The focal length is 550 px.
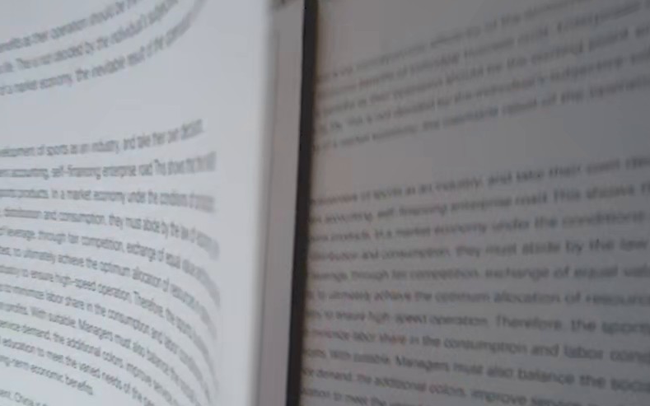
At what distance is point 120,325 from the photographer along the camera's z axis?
119mm

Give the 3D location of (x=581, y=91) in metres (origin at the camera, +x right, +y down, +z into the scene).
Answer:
(0.064, -0.025, 0.170)

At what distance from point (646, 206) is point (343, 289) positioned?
0.273 feet

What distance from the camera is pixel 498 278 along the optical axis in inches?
6.51

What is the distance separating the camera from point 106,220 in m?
0.12

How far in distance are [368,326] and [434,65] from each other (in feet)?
0.27

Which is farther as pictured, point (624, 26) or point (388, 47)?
point (388, 47)

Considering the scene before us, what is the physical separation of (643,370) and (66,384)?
0.459ft

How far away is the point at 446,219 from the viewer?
0.587 feet

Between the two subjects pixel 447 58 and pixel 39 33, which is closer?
pixel 39 33

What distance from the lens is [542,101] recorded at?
0.572ft

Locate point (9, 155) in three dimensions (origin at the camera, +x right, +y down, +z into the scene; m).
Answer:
(-0.085, -0.013, 0.139)

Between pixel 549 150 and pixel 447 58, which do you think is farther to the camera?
pixel 447 58

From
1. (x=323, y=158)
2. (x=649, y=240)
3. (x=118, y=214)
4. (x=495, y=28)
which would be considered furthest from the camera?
(x=323, y=158)

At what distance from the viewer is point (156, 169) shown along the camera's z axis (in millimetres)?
113

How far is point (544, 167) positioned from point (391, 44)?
68 millimetres

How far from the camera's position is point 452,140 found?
185mm

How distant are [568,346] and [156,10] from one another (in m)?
0.12

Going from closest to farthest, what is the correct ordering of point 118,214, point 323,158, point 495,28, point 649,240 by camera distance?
point 118,214 < point 649,240 < point 495,28 < point 323,158

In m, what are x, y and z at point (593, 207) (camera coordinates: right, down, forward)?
(0.066, 0.003, 0.159)

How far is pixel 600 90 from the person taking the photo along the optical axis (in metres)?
0.17

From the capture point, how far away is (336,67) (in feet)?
0.71

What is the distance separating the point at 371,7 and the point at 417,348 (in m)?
0.11
